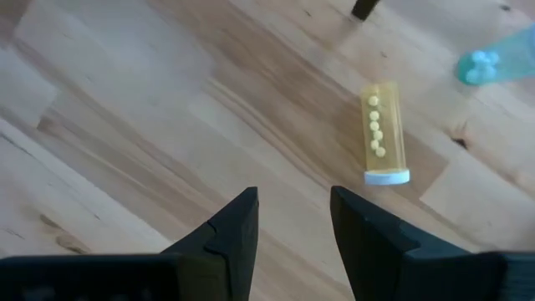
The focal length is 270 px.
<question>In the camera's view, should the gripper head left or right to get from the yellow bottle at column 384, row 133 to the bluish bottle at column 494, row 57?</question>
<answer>right</answer>
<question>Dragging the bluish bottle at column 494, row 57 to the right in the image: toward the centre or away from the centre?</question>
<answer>away from the centre</answer>
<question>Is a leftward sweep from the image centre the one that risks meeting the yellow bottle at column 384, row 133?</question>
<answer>no</answer>
